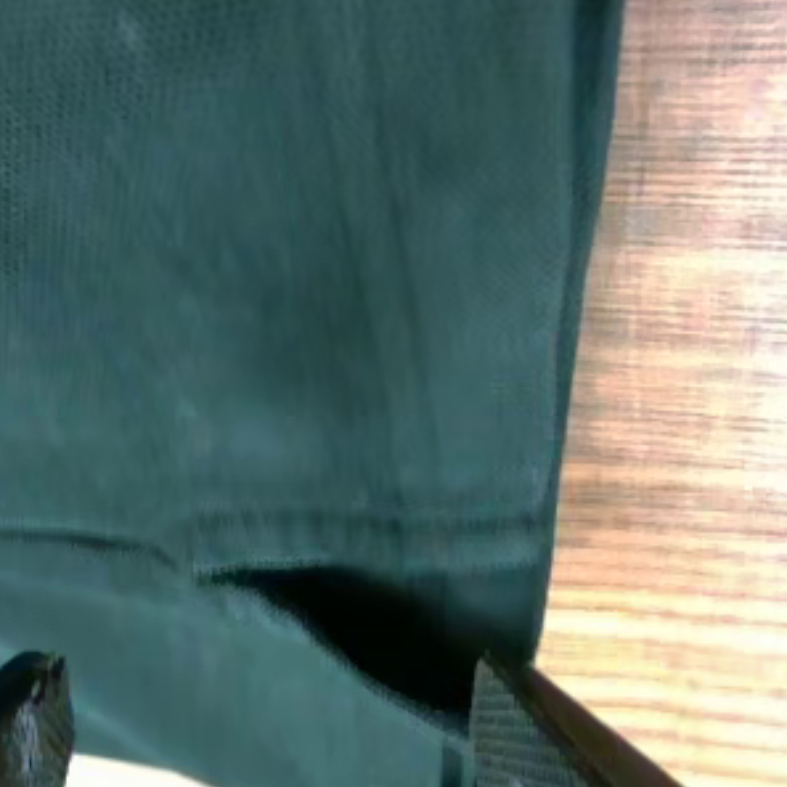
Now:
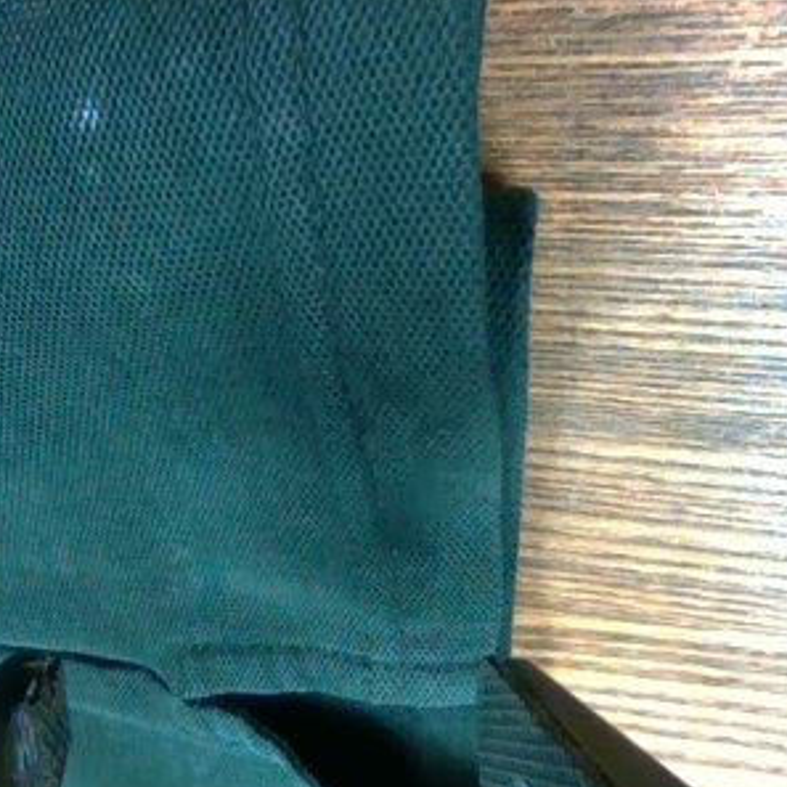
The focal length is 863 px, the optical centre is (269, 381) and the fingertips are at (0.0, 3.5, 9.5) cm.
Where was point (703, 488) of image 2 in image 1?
[782, 302]
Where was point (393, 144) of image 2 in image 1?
out of view
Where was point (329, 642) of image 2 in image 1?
[355, 504]
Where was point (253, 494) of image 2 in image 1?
[268, 326]
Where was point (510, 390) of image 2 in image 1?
[589, 148]
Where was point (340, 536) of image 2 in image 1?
[370, 371]
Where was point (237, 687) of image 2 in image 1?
[251, 559]
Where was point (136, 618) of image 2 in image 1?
[136, 488]
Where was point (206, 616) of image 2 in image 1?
[215, 481]
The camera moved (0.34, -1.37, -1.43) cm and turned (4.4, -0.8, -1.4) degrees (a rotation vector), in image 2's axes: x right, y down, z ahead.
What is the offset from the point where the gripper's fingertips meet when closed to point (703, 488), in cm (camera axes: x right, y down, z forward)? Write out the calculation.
In image 1: (782, 302)
Lens distortion: small
Corrected for the turn = (782, 302) rotated by (-4.4, 0.8, 1.4) degrees = (798, 381)
Shift in y = 381 − 488 = -107 px
Pixels from centre = 381 − 381 = 0 px
Depth = (focal length × move down − pixels from centre × move ahead) ÷ shift = (863 × (-1.37) − 0 × (-1.43)) ÷ (-107) = (-1182.31 − 0) ÷ (-107) = -1182.31 ÷ (-107) = 11.0 cm
Right of the camera = (x − centre x) × depth ÷ focal length = (703 − 269) × 11.0 ÷ 863 = 5.5 cm
Down from the camera = (y − centre y) × depth ÷ focal length = (488 − 381) × 11.0 ÷ 863 = 1.4 cm
From the fingertips = (right, down, depth) − fingertips = (5.5, 1.4, 11.0) − (0.0, 3.5, 9.5) = (5.5, -2.1, 1.5) cm
Is that point where the fingertips would close? no
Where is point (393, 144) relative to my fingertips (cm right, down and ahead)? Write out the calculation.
In image 1: out of view, so can't triangulate
Depth by eye ≈ 7.5 cm
Right of the camera = (x − centre x) × depth ÷ focal length = (393 − 269) × 7.5 ÷ 863 = 1.1 cm
Down from the camera = (y − centre y) × depth ÷ focal length = (144 − 381) × 7.5 ÷ 863 = -2.1 cm
From the fingertips = (right, down, depth) − fingertips = (1.1, -2.1, 7.5) − (0.0, 3.5, 9.5) = (1.1, -5.6, -2.0) cm
Is that point where the fingertips would close? no
